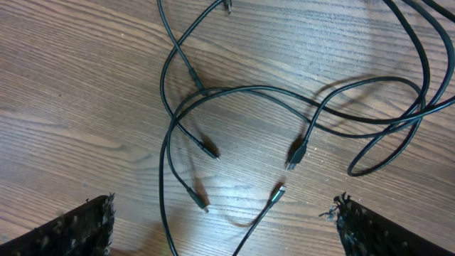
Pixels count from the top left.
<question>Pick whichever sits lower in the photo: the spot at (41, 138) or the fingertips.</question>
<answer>In the photo, the fingertips appear lower than the spot at (41, 138).</answer>
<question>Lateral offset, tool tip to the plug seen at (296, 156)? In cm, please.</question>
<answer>The lateral shift required before the jaws line up with the plug seen at (296, 156) is 8.5cm right.</answer>
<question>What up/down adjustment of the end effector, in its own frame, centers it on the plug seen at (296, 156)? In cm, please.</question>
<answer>The TCP, moving up or down in the gripper frame to center on the plug seen at (296, 156), needs to go 8.7cm down.</answer>
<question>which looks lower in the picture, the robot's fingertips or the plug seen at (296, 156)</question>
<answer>The robot's fingertips are lower in the picture.</answer>
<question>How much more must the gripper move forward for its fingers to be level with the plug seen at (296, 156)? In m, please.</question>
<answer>Counting only the direction the gripper points, the plug seen at (296, 156) is ahead of the jaw tips by 0.175m.</answer>
